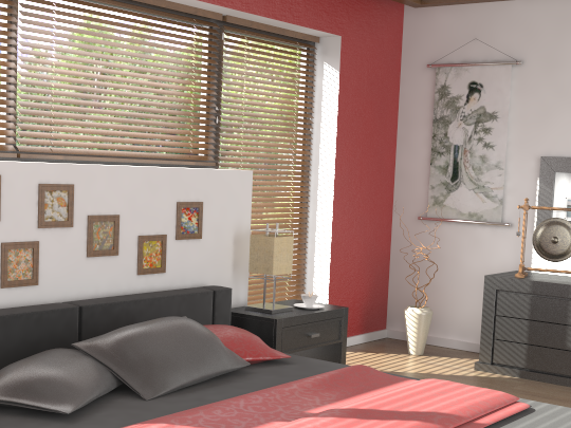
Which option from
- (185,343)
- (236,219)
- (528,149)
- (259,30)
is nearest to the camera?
(185,343)

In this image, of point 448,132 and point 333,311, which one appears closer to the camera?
point 333,311

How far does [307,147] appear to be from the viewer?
20.7ft

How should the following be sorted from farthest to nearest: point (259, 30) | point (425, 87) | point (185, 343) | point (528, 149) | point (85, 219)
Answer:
1. point (425, 87)
2. point (528, 149)
3. point (259, 30)
4. point (85, 219)
5. point (185, 343)

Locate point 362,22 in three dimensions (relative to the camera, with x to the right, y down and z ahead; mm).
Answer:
(516, -1291, 6433)

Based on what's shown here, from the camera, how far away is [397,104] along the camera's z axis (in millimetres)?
6880

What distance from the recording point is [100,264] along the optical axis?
4515 mm

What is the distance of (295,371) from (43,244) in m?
1.28

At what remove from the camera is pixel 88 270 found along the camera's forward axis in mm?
4452

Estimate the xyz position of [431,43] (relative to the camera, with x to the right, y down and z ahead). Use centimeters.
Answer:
(103, -120, 674)

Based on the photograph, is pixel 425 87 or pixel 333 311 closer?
pixel 333 311

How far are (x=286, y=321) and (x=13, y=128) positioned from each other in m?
1.73

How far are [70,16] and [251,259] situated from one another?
1616mm

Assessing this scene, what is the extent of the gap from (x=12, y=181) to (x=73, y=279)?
1.91 ft

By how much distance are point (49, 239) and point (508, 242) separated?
11.1 feet

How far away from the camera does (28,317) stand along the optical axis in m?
3.94

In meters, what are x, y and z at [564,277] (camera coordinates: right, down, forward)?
(1.77, 0.41, 6.00)

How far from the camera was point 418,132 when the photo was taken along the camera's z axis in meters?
6.81

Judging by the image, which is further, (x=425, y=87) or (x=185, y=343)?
(x=425, y=87)

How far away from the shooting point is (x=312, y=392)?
3.69 metres

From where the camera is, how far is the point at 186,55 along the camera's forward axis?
5.34m

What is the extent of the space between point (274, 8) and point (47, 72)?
1.60 m

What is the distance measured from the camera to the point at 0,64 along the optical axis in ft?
14.1
